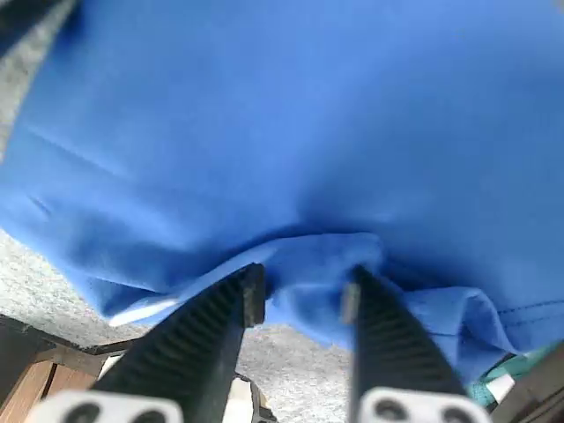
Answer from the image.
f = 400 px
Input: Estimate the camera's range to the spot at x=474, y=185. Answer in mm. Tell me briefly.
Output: Seen from the camera, the spot at x=474, y=185 lies at a depth of 130 mm.
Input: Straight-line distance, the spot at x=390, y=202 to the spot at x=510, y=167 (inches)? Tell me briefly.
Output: The Euclidean distance from the spot at x=390, y=202 to the spot at x=510, y=167 measures 1.5 in.
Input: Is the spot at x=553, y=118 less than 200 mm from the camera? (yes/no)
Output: yes
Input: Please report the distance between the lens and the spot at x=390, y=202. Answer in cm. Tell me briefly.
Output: The range from the camera to the spot at x=390, y=202 is 14.1 cm.
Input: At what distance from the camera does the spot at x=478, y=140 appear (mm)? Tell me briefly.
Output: The range from the camera to the spot at x=478, y=140 is 120 mm.
